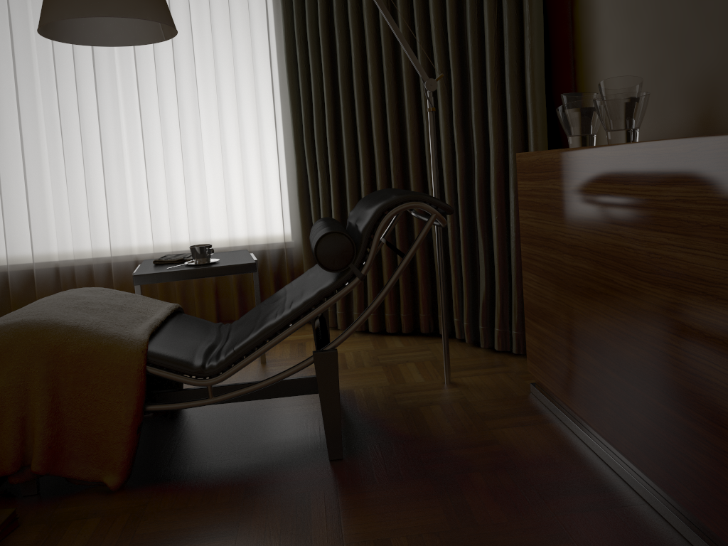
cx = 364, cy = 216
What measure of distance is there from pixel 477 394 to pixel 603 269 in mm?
902

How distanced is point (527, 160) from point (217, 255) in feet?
5.11

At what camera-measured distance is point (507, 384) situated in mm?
2456

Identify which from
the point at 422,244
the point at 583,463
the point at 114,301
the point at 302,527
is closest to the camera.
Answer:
the point at 302,527

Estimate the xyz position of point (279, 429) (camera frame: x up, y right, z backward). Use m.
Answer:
(-0.74, -0.29, -2.19)

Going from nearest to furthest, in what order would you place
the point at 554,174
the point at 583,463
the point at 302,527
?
1. the point at 302,527
2. the point at 583,463
3. the point at 554,174

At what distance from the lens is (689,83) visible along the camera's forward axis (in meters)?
1.96

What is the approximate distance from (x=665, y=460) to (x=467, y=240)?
1.58 m

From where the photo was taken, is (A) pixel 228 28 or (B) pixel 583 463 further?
(A) pixel 228 28

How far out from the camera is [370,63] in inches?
125

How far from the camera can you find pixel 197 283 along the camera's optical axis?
12.0 ft

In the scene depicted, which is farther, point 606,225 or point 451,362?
point 451,362

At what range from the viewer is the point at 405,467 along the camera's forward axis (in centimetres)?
184

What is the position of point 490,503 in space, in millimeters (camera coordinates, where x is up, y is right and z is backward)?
(-739, 325, -1616)

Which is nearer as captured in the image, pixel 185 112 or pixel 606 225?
pixel 606 225

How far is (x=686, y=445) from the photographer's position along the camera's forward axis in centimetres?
136

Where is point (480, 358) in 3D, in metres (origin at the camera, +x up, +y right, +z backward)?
(-0.64, 0.52, -2.80)

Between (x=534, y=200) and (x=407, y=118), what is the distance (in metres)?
1.13

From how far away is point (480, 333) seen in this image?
290 cm

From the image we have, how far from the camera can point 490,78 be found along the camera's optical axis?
2.76m

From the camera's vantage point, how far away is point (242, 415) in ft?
7.66

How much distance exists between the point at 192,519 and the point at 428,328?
1.77 metres

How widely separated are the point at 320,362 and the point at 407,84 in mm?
1651
